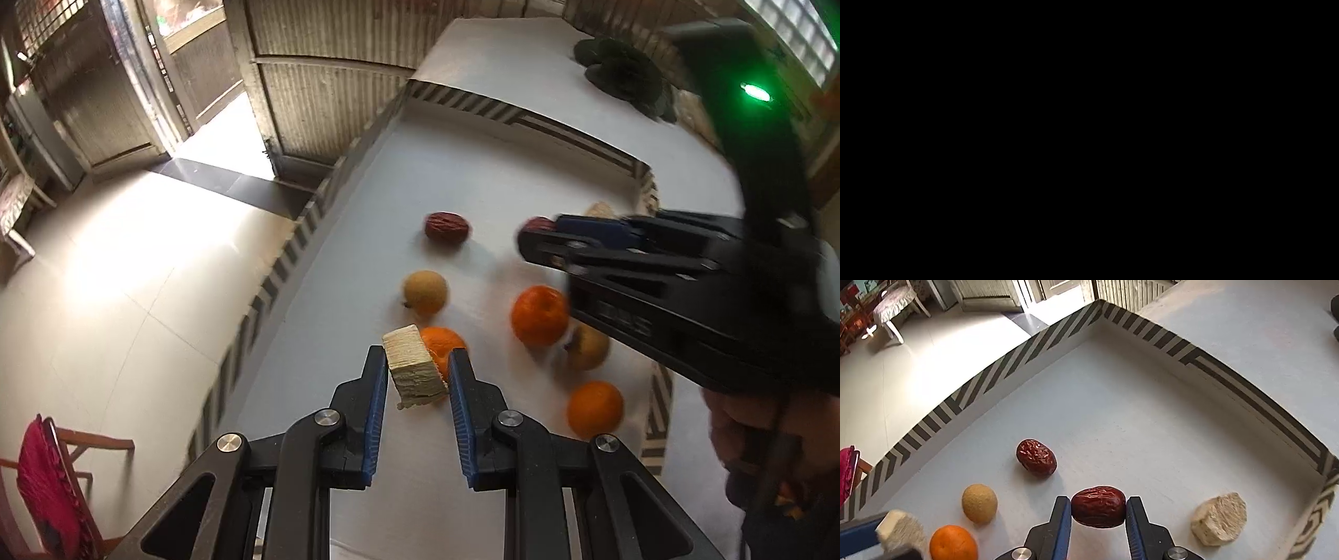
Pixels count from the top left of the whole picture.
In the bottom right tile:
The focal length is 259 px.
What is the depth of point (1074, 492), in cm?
15.6
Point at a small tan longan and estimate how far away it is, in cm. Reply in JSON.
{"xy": [979, 503], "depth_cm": 13.9}
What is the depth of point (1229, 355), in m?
0.20
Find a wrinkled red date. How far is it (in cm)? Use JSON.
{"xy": [1097, 507], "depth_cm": 11.9}
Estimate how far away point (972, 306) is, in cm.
183.5
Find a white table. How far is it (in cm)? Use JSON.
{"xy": [1258, 319], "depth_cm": 21.7}
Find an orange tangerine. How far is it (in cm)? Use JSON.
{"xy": [953, 548], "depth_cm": 12.3}
